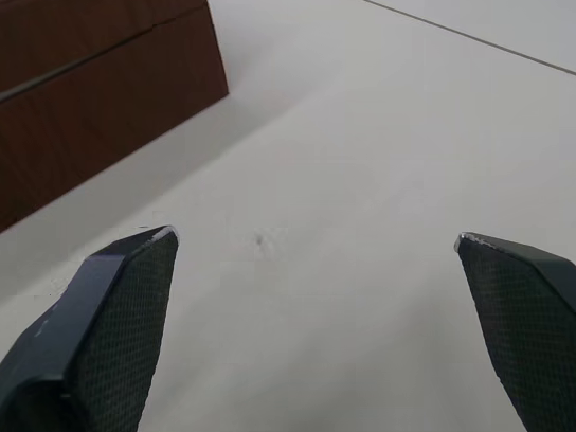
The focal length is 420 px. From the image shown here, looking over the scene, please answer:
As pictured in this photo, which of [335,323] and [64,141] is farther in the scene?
[64,141]

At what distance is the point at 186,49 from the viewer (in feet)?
0.642

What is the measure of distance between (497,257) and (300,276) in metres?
0.073

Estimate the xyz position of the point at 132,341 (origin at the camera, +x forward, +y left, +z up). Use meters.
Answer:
(0.072, 0.027, -0.022)

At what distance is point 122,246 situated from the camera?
0.080 metres

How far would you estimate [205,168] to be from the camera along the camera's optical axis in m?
0.189

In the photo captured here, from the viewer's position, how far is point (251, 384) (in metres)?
0.116

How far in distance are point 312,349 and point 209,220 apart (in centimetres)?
6.9

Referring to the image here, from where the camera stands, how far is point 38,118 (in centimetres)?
16.5

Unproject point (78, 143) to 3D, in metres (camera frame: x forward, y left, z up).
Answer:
(0.182, 0.093, 0.032)

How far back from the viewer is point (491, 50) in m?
0.221

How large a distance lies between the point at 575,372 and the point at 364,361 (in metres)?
0.061

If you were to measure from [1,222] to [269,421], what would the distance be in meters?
0.146

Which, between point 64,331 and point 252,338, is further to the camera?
point 252,338

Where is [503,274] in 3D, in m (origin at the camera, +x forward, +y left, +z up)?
(0.082, -0.043, -0.012)

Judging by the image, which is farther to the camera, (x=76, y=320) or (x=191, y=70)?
(x=191, y=70)

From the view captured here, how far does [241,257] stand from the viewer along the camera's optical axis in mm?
152

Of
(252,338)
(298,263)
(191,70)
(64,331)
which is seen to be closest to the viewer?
(64,331)

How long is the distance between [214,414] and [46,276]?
94 mm

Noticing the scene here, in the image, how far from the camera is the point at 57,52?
0.517 feet

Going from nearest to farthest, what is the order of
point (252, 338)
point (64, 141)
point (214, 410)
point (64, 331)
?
point (64, 331) < point (214, 410) < point (252, 338) < point (64, 141)

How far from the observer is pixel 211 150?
0.197 meters

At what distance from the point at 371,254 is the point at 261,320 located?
0.045 meters
